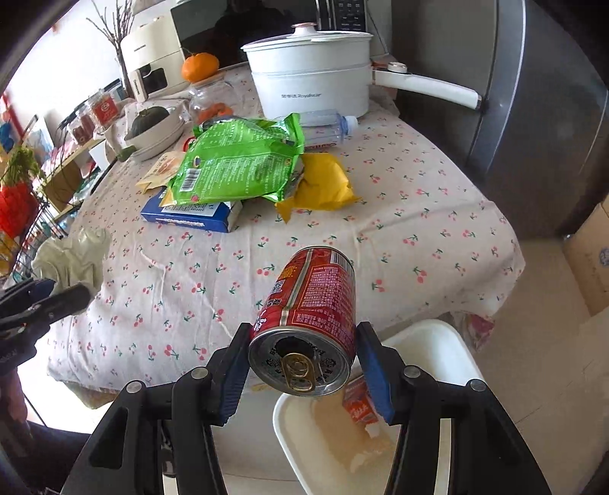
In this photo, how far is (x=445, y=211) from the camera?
23.7cm

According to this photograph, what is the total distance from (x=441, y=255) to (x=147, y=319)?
0.327 meters

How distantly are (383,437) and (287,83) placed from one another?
63.2cm

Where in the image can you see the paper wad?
(72, 255)

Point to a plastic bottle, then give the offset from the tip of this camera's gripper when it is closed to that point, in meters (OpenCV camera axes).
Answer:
(327, 126), offset (0.037, -0.287, 0.230)

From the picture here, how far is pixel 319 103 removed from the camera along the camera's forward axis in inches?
12.27

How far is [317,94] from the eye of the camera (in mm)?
297

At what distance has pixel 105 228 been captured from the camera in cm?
31.6

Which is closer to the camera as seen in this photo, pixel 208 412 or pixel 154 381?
pixel 208 412

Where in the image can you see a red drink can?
(310, 312)

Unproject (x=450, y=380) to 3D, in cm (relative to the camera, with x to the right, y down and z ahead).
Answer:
(18.8, 14.7, 23.7)

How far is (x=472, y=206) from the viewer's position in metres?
0.237

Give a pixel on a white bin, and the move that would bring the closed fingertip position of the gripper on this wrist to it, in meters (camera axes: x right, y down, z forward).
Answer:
[305, 449], offset (-0.002, 0.166, 0.075)

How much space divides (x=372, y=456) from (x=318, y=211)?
1.409ft

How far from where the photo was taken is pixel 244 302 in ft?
0.717

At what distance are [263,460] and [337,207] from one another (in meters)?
0.507

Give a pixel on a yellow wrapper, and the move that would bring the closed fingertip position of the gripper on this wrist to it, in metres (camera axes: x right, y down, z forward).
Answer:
(320,183), offset (0.015, -0.131, 0.122)

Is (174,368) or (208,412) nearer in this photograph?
(208,412)

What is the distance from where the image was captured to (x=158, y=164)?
34.8cm

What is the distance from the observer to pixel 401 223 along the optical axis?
0.785 feet

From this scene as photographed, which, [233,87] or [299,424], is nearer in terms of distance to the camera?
[299,424]

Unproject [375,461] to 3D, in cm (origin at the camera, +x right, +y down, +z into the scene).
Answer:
(12.9, 35.8, 31.0)
